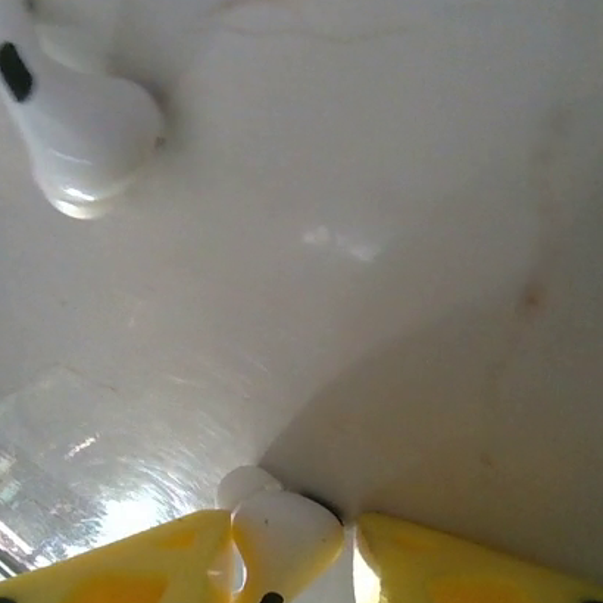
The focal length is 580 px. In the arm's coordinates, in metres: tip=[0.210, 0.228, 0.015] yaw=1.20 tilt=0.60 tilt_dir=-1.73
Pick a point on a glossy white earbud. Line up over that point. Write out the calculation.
Glossy white earbud: at (286, 536)
Spot straight below the gripper: (296, 537)
Offset right in the image ≈ 0.000 m
Offset up in the image ≈ 0.004 m
Image right, in the arm's axes = (cos(yaw), sin(yaw)) = (cos(1.20), sin(1.20)) = (0.362, 0.932)
Image up, in the arm's axes = (-sin(yaw), cos(yaw)) = (-0.932, 0.362)
Move = offset right · image right + offset up · image up = 0.000 · (0.362, 0.932) + 0.004 · (-0.932, 0.362) = (-0.004, 0.001) m
Goal = tip + move = (0.210, 0.228) + (-0.004, 0.001) = (0.206, 0.229) m
Distance to move = √((-0.004)² + 0.001²) = 0.004 m
Lined up to begin with (within 0.02 m)? 0.004 < 0.02, so yes
